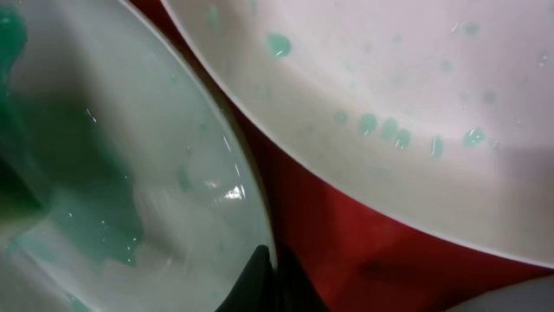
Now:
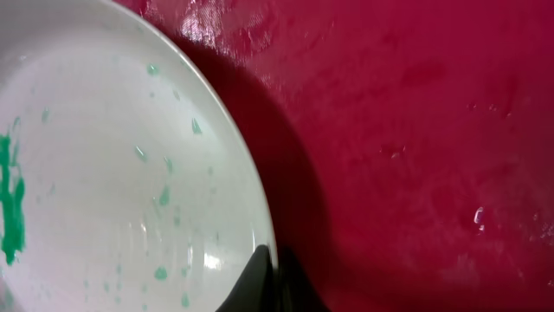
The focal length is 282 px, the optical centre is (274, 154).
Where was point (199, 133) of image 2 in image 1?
out of view
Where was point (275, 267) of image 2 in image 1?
on the gripper
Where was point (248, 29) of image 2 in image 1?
out of view
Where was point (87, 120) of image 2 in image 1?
out of view
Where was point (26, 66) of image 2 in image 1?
out of view
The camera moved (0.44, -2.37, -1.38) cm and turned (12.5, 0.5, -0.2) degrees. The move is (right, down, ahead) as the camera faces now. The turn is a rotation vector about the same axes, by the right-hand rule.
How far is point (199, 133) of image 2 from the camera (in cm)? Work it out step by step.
Match in image 1: out of view, so can't triangulate
Depth by eye ≈ 9.6 cm
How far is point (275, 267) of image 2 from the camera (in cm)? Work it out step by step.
Match in image 1: it moves with the camera, so can't triangulate
Depth by eye ≈ 8.4 cm
